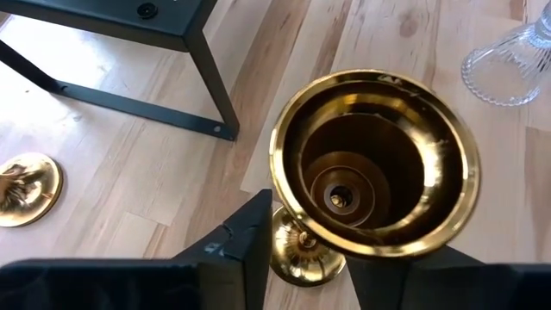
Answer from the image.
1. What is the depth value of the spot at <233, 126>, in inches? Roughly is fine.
10
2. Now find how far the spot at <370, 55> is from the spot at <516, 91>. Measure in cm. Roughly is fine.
14
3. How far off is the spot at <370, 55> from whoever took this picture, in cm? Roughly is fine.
29
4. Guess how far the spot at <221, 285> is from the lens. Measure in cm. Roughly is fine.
4
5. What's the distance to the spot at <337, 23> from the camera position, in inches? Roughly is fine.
12
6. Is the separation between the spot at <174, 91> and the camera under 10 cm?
No
